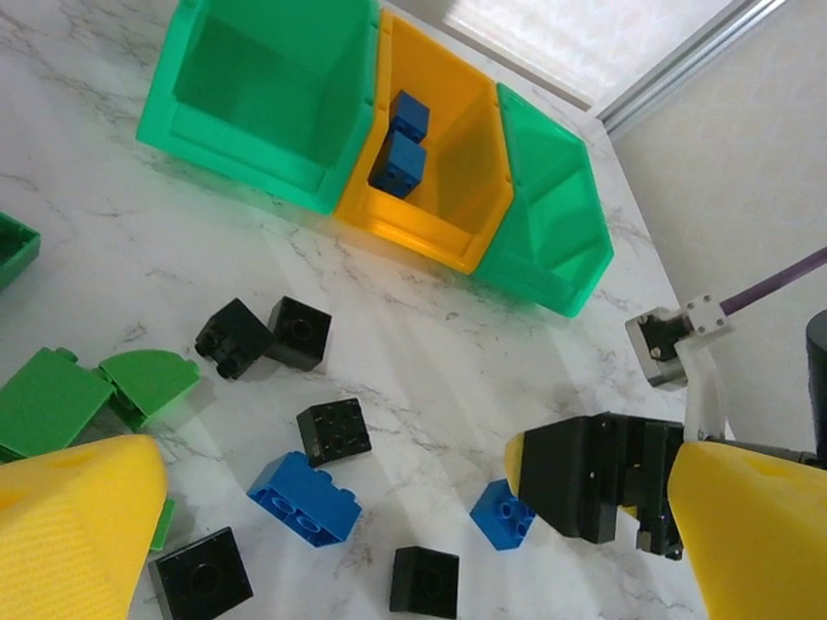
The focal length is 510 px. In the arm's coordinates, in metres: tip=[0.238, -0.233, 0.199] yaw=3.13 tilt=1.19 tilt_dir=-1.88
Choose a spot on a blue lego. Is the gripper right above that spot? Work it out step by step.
Blue lego: at (297, 494)
Spot straight below the gripper: (182, 550)
Gap right in the image ≈ 0.044 m
Gap up in the image ≈ 0.029 m
Image right, in the arm's axes = (cos(yaw), sin(yaw)) = (cos(3.13), sin(3.13)) = (-1.000, 0.012)
Image up, in the arm's axes = (-sin(yaw), cos(yaw)) = (-0.012, -1.000)
Move = gap right × image right + gap up × image up = 0.044 × (-1.000, 0.012) + 0.029 × (-0.012, -1.000) = (-0.044, -0.028) m
Target = tip + move = (0.238, -0.233) + (-0.044, -0.028) = (0.194, -0.261) m
Distance to move = √((-0.044)² + (-0.028)²) = 0.052 m
Lined up (within 0.02 m)? 0.052 ≥ 0.02, so no
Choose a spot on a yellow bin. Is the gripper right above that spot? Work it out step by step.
Yellow bin: at (449, 200)
Spot straight below the gripper: (182, 550)
Gap right in the image ≈ 0.148 m
Gap up in the image ≈ 0.287 m
Image right, in the arm's axes = (cos(yaw), sin(yaw)) = (cos(3.13), sin(3.13)) = (-1.000, 0.012)
Image up, in the arm's axes = (-sin(yaw), cos(yaw)) = (-0.012, -1.000)
Move = gap right × image right + gap up × image up = 0.148 × (-1.000, 0.012) + 0.287 × (-0.012, -1.000) = (-0.151, -0.285) m
Target = tip + move = (0.238, -0.233) + (-0.151, -0.285) = (0.087, -0.518) m
Distance to move = √((-0.151)² + (-0.285)²) = 0.323 m
Lined up (within 0.02 m)? 0.323 ≥ 0.02, so no
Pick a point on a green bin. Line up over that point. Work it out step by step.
Green bin: at (262, 91)
Spot straight below the gripper: (182, 550)
Gap right in the image ≈ -0.019 m, ignoring height (the point only appears right of the landing spot because of the viewpoint)
Gap up in the image ≈ 0.318 m
Image right, in the arm's axes = (cos(yaw), sin(yaw)) = (cos(3.13), sin(3.13)) = (-1.000, 0.012)
Image up, in the arm's axes = (-sin(yaw), cos(yaw)) = (-0.012, -1.000)
Move = gap right × image right + gap up × image up = -0.019 × (-1.000, 0.012) + 0.318 × (-0.012, -1.000) = (0.015, -0.318) m
Target = tip + move = (0.238, -0.233) + (0.015, -0.318) = (0.253, -0.551) m
Distance to move = √(0.015² + (-0.318)²) = 0.318 m
Lined up to begin with (within 0.02 m)? 0.318 ≥ 0.02, so no
